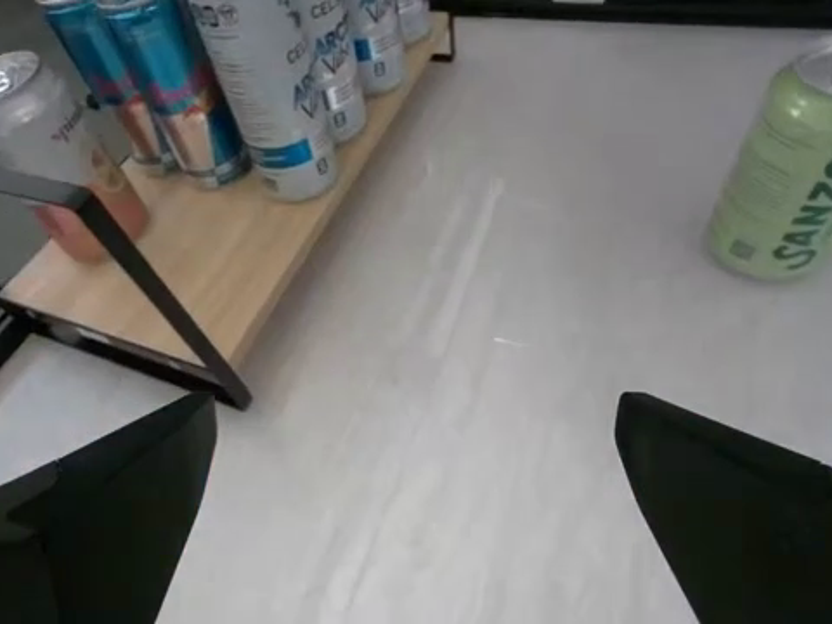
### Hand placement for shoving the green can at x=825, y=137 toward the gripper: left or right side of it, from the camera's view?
Right

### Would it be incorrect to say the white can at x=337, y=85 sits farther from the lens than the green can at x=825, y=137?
No

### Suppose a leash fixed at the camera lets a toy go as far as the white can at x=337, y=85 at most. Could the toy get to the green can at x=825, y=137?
Yes

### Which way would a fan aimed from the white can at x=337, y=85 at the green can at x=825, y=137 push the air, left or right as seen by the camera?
Right

